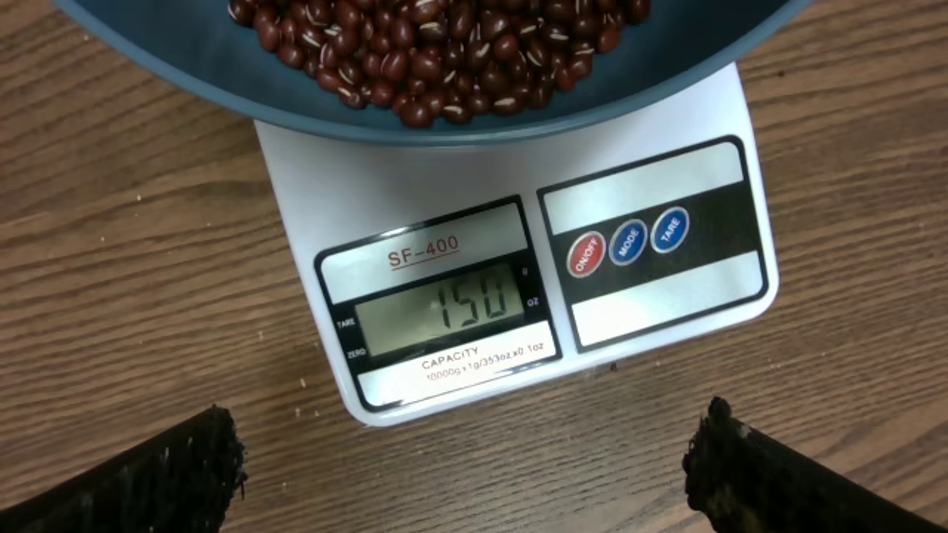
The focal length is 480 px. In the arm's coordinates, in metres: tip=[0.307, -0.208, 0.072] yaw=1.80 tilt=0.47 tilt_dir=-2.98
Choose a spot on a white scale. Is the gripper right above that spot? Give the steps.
White scale: pixel (508, 264)
Spot straight below the gripper: (466, 371)
Offset right in the picture ~ 0.013 m
Offset up in the picture ~ 0.035 m
Picture right, in the arm's axes = (cos(yaw), sin(yaw)) = (cos(1.80), sin(1.80)) = (-0.227, 0.974)
Picture up, in the arm's axes = (-sin(yaw), cos(yaw)) = (-0.974, -0.227)
Move = offset right * picture right + offset up * picture up = 0.013 * (-0.227, 0.974) + 0.035 * (-0.974, -0.227) = (-0.037, 0.005) m
New position = tip + move = (0.307, -0.208) + (-0.037, 0.005) = (0.270, -0.203) m
Length of the move = sqrt((-0.037)**2 + 0.005**2) = 0.037 m
Lined up (within 0.02 m)? 0.037 >= 0.02, so no
